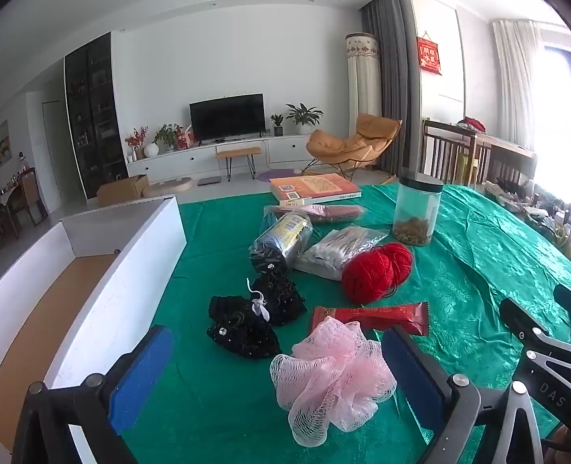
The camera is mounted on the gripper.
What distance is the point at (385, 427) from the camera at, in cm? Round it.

The point at (385, 427) sits about 15 centimetres away.

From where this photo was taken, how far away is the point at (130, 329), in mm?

That's 223 millimetres.

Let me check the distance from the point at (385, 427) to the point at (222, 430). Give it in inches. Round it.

About 6 inches, straight-line.

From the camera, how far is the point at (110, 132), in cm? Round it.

241 centimetres or so.

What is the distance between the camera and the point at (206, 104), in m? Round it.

Roughly 2.58 metres from the viewpoint.

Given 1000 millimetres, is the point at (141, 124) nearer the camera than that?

no

